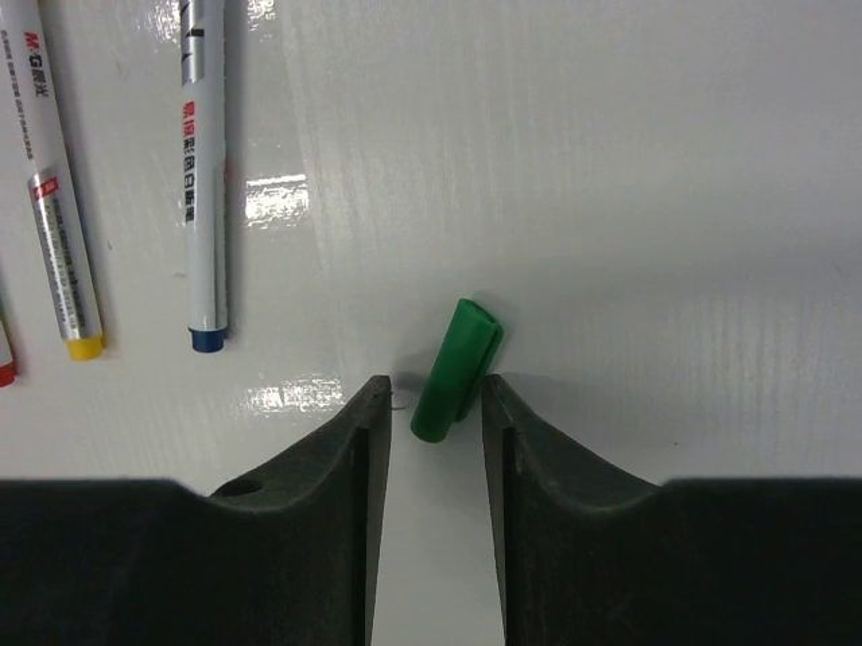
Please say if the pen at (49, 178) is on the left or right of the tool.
left
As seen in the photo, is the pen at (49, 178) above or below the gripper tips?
above
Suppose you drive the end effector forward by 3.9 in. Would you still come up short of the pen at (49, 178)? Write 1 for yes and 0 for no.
0
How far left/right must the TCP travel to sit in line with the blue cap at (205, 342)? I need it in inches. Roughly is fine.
left 3
